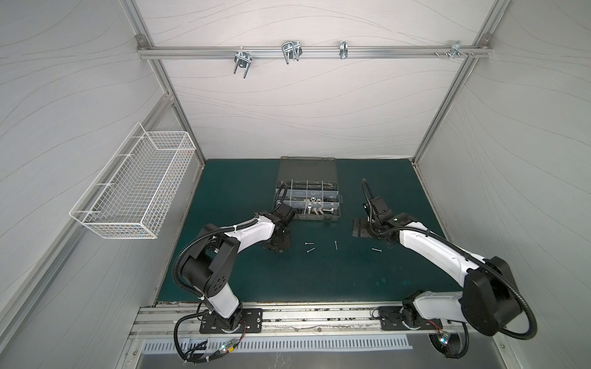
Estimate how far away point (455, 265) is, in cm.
46.9
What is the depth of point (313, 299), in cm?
79.6
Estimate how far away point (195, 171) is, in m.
1.229
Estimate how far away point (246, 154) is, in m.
1.255
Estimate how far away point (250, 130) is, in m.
1.112
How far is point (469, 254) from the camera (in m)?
0.467
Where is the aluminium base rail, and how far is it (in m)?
(357, 322), 0.758 m
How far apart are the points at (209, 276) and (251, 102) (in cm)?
77.9
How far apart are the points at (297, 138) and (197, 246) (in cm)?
78.5
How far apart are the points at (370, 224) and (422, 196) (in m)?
0.497
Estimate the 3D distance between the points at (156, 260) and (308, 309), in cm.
60.4
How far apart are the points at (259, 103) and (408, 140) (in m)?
0.795
